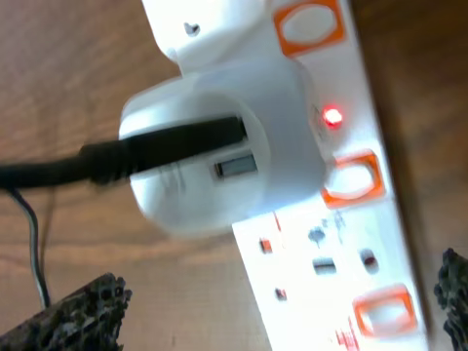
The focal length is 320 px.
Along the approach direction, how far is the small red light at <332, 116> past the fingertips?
Roughly 36 millimeters ahead of the tips.
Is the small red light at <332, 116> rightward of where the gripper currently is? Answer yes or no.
yes
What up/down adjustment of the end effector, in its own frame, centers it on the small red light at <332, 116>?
You'd move 44 millimeters up.
